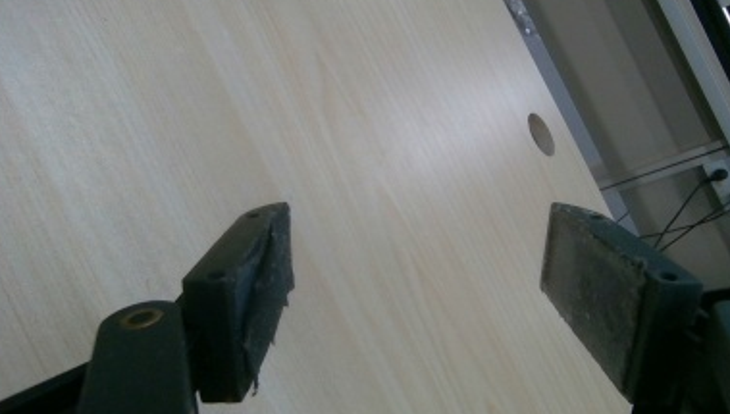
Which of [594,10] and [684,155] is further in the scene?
[594,10]

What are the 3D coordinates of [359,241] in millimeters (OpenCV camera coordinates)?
(-3, 19, 231)

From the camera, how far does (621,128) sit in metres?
1.228

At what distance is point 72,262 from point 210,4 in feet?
0.461

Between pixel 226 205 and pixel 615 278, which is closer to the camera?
pixel 615 278

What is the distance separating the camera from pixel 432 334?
0.811 ft

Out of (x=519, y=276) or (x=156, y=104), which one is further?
(x=519, y=276)

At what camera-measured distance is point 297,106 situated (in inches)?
9.04

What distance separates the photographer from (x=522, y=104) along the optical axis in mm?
440

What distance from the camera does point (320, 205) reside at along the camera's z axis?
22.1 cm

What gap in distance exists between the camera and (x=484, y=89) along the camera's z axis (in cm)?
39.0

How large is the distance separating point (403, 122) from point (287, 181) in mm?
113

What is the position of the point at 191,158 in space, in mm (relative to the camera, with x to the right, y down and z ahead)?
(-74, -21, 182)

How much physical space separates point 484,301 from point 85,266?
0.235 metres

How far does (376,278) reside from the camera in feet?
0.759

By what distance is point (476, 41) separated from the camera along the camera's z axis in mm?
410

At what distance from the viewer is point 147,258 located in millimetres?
159

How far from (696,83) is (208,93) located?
1131 mm

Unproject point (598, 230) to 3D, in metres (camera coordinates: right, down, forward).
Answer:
(0.047, 0.005, 0.082)

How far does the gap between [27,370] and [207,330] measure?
101 mm

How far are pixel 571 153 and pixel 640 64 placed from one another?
31.85 inches

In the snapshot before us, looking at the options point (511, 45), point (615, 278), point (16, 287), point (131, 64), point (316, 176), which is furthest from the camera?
point (511, 45)

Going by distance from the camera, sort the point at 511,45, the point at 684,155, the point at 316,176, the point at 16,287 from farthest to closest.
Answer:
the point at 684,155 > the point at 511,45 > the point at 316,176 > the point at 16,287
